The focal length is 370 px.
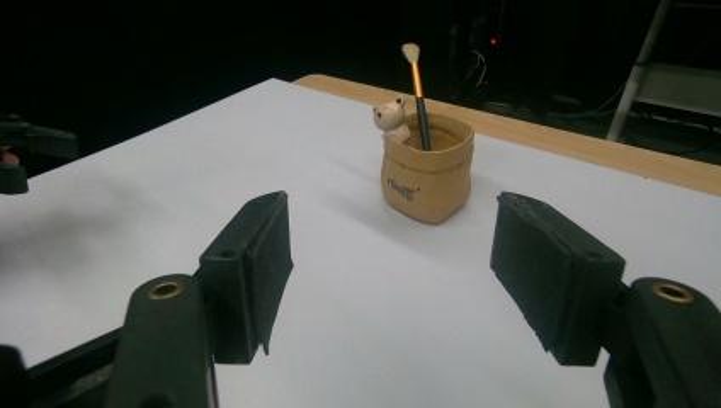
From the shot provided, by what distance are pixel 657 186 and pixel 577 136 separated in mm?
143

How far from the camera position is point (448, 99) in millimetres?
1808

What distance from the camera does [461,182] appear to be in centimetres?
32.0

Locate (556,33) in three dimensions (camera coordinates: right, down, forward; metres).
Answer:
(0.806, -0.702, 1.491)

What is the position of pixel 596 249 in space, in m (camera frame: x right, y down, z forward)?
(0.047, 0.009, 0.073)

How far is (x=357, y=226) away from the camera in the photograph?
1.144 ft

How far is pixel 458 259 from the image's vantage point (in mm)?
303

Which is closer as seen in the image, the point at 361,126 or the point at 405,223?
the point at 405,223

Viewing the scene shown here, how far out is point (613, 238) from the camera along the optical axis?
30.0 cm

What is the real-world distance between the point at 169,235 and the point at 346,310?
209mm

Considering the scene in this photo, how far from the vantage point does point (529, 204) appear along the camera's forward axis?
93mm

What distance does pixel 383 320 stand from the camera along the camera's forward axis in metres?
0.266

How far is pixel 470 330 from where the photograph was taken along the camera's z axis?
252 mm

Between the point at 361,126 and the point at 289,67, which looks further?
the point at 289,67

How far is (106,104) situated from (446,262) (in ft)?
2.678

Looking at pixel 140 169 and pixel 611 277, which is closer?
pixel 611 277

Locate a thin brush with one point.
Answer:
[415,90]

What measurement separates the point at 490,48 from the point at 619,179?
5.789 ft
